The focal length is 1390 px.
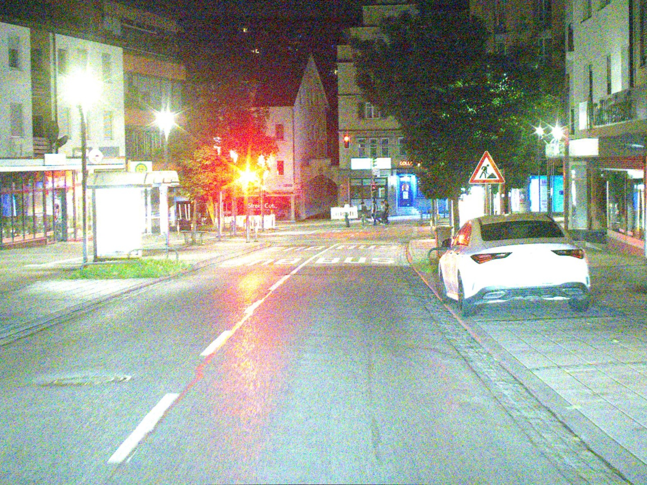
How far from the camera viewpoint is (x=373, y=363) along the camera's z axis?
14.5 metres

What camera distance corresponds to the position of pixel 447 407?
1140 centimetres

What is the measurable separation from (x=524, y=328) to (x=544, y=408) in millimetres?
7090

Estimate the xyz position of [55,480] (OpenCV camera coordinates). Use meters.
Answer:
(-1.55, 1.36, 7.97)

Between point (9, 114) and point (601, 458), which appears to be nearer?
point (601, 458)

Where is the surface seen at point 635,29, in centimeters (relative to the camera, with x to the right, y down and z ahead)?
(862, -586, 3839)

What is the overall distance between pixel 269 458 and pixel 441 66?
2577 cm

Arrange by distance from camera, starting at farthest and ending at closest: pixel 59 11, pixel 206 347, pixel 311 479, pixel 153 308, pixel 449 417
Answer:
1. pixel 59 11
2. pixel 153 308
3. pixel 206 347
4. pixel 449 417
5. pixel 311 479

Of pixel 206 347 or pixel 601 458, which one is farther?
pixel 206 347

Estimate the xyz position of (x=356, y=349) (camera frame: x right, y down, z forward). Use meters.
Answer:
(0.39, 1.23, 16.14)

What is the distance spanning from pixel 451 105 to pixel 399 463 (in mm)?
25207

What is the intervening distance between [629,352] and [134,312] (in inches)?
396

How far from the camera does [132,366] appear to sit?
14.1 metres

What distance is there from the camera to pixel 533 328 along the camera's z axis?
60.6 feet

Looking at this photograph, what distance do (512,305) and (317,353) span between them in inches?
174

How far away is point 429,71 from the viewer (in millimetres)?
33955

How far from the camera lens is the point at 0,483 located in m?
7.97

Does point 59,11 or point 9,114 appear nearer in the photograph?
point 9,114

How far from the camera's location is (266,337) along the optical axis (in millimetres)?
17399

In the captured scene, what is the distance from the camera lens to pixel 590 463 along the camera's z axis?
896 cm

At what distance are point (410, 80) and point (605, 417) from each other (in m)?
24.2

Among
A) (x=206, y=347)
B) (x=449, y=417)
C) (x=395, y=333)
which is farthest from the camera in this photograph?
(x=395, y=333)

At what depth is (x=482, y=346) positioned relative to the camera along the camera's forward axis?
16.9 metres
